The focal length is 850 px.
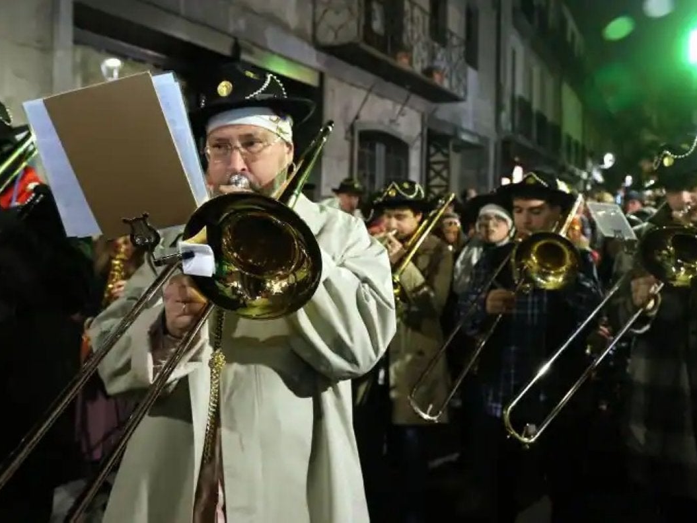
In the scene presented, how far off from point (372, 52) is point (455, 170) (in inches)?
352

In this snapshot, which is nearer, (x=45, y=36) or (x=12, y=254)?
(x=12, y=254)

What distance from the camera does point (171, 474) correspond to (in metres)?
2.43

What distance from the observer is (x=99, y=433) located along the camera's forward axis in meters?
5.30

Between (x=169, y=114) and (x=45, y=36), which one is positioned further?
(x=45, y=36)

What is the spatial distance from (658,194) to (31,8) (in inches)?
270

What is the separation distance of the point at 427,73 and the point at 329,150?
4.67 metres

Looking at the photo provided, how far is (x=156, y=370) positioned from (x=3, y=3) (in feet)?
20.3

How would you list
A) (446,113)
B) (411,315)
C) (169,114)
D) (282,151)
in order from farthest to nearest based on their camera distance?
(446,113)
(411,315)
(282,151)
(169,114)

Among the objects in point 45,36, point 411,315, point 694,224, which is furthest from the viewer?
point 45,36

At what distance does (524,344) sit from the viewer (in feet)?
16.0

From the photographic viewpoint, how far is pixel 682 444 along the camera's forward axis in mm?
4000

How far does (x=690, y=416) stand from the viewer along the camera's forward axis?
13.1 ft

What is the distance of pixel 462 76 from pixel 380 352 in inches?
756

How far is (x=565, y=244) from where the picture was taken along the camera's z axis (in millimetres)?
4791

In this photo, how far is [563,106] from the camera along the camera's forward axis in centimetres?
3750

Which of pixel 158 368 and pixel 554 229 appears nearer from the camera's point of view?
pixel 158 368

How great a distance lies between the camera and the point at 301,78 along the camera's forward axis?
1378 cm

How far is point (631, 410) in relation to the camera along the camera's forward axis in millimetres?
4236

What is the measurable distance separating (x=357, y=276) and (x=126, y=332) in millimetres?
699

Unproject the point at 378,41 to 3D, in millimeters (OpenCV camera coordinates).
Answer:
(567, -4120, 15930)

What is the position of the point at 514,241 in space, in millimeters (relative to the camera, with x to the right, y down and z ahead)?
(984, -121, 5071)

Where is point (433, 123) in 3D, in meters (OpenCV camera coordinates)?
(1.99, -3.25, 20.15)
